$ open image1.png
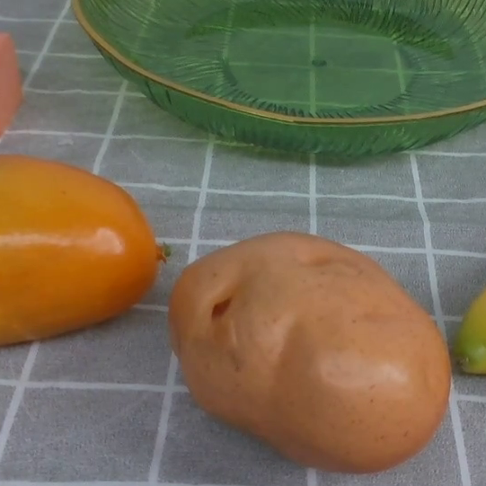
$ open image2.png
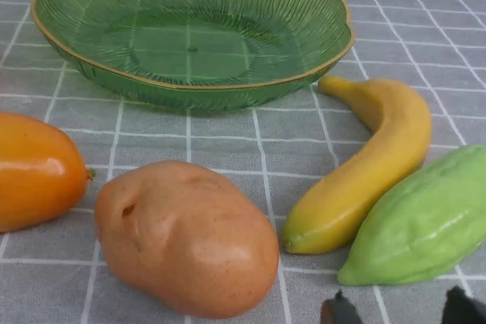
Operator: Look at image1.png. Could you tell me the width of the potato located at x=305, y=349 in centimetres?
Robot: about 8.9 centimeters
